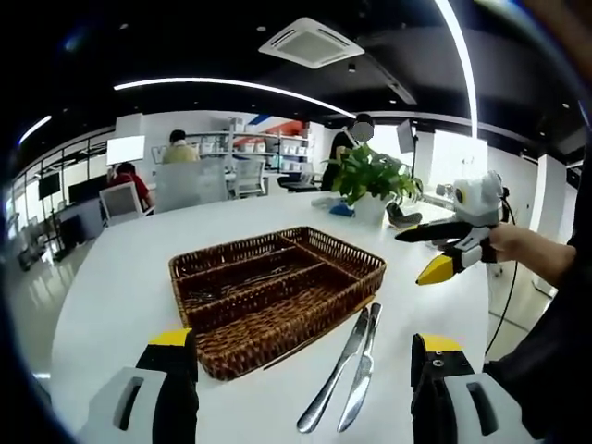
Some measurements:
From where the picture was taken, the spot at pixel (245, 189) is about 263.7 centimetres away.
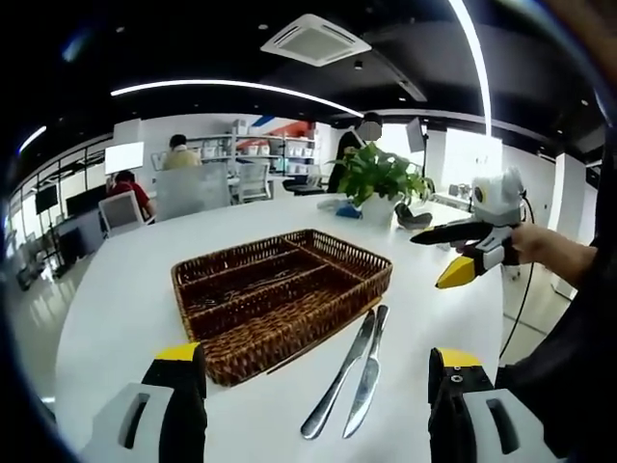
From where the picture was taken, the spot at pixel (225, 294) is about 31.8 centimetres away.
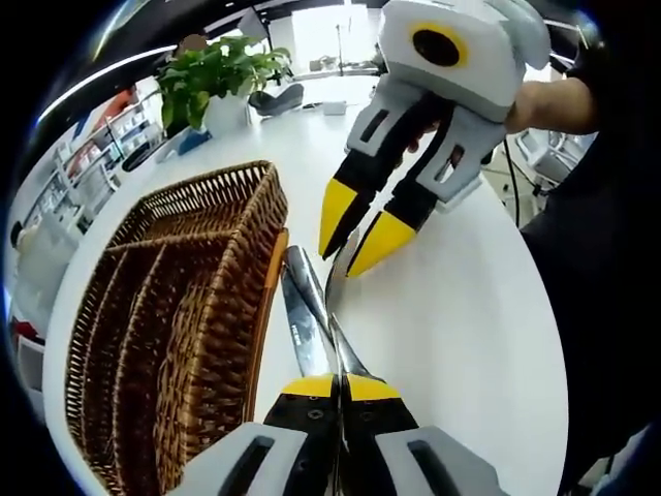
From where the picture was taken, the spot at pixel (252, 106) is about 46.1 centimetres away.
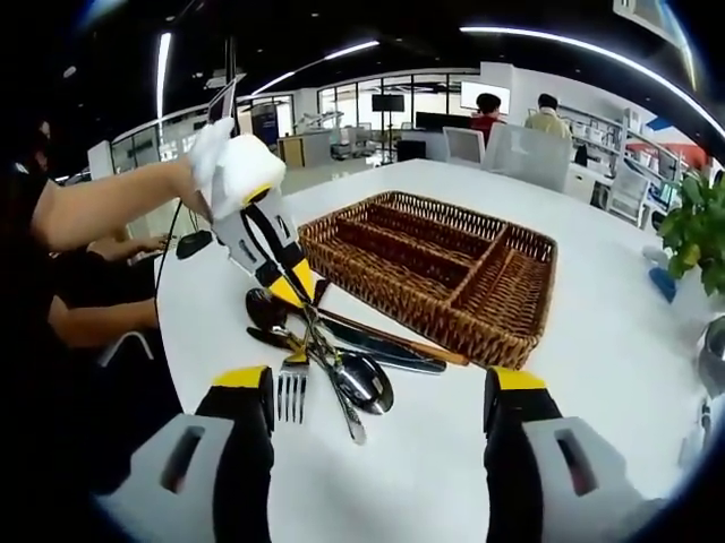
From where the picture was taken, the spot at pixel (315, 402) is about 18.1 centimetres away.
